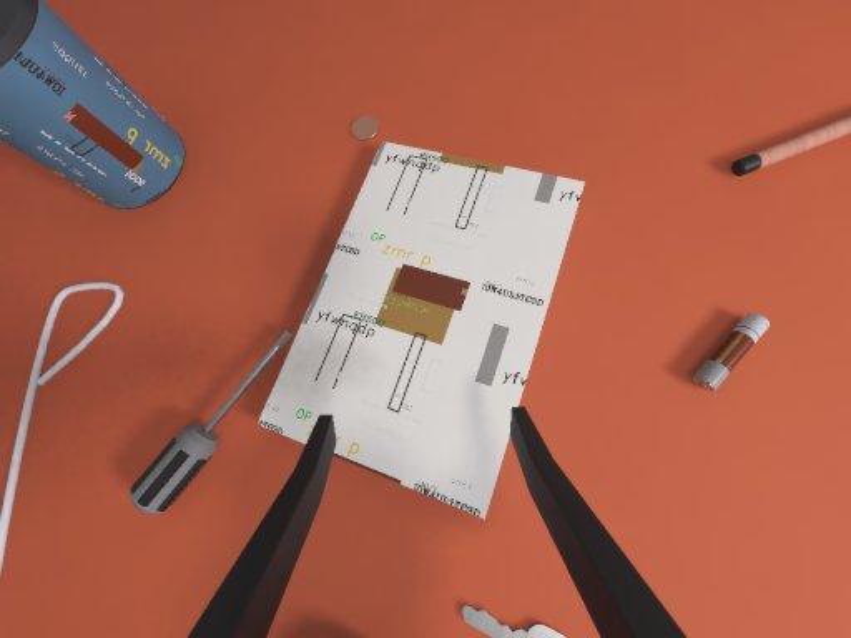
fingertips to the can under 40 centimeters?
Yes.
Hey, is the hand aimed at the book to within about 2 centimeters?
Yes.
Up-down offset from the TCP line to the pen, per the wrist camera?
Up 9.4 centimeters.
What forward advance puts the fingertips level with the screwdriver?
4.9 centimeters.
